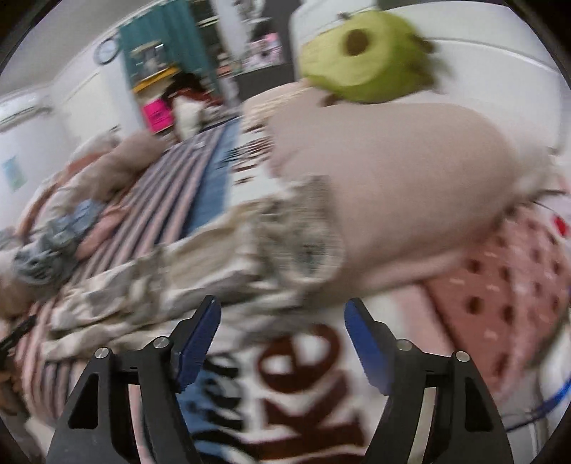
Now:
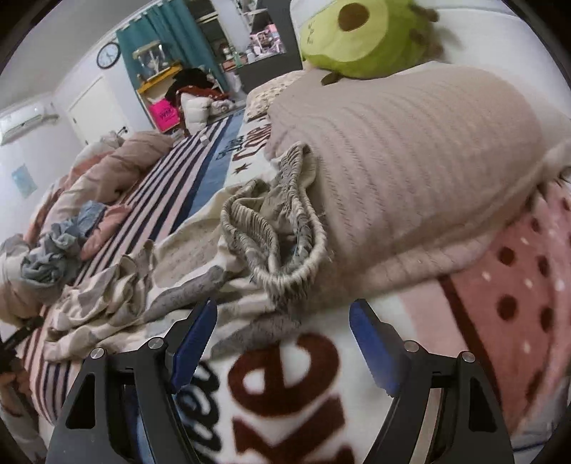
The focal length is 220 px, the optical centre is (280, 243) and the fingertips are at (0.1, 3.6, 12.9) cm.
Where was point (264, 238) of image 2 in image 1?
[285, 248]
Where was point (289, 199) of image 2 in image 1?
[309, 219]
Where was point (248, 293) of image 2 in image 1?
[267, 293]
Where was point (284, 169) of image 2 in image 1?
[306, 193]
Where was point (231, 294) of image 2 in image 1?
[252, 294]
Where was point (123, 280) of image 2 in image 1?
[138, 280]
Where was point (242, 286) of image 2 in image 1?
[262, 287]
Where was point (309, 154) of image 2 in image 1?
[328, 182]
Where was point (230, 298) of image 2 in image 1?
[250, 298]
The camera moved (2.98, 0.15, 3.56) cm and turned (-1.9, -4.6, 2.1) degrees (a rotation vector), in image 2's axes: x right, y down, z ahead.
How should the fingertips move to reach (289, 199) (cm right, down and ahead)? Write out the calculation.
Same point in image 1: (309, 219)
Lens distortion: small
With the camera's turn undone = (309, 219) rotated by (1.9, 4.6, -2.1) degrees = (326, 210)
Disparity in x = 326 - 289 = 37 px
Pixels from centre = 326 - 280 = 46 px
Depth = (focal length · move right - pixels from centre · move ahead) / disparity = (220 · 2.98 - 46 · 3.56) / 37 = (655.6 - 163.76) / 37 = 491.84 / 37 = 13.3 cm
Right of the camera = (x - centre x) · depth / focal length = (289 - 280) · 13.3 / 220 = 0.5 cm
Down from the camera = (y - centre y) · depth / focal length = (199 - 243) · 13.3 / 220 = -2.7 cm
From the fingertips = (right, down, depth) - fingertips = (0.5, -2.7, 13.3) - (0.1, 3.6, 12.9) = (0.4, -6.3, 0.4) cm
Would the fingertips close on that exact spot? no
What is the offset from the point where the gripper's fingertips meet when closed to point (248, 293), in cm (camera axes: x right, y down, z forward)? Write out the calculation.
Same point in image 1: (267, 293)
Lens distortion: small
With the camera's turn undone = (267, 293) rotated by (1.9, 4.6, -2.1) degrees = (286, 285)
Disparity in x = 286 - 248 = 38 px
Pixels from centre = 286 - 280 = 6 px
Depth = (focal length · move right - pixels from centre · move ahead) / disparity = (220 · 2.98 - 6 · 3.56) / 38 = (655.6 - 21.36) / 38 = 634.24 / 38 = 16.7 cm
Right of the camera = (x - centre x) · depth / focal length = (248 - 280) · 16.7 / 220 = -2.4 cm
Down from the camera = (y - centre y) · depth / focal length = (293 - 243) · 16.7 / 220 = 3.8 cm
From the fingertips = (right, down, depth) - fingertips = (-2.4, 3.8, 16.7) - (0.1, 3.6, 12.9) = (-2.5, 0.2, 3.8) cm
Would the fingertips close on that exact spot? no
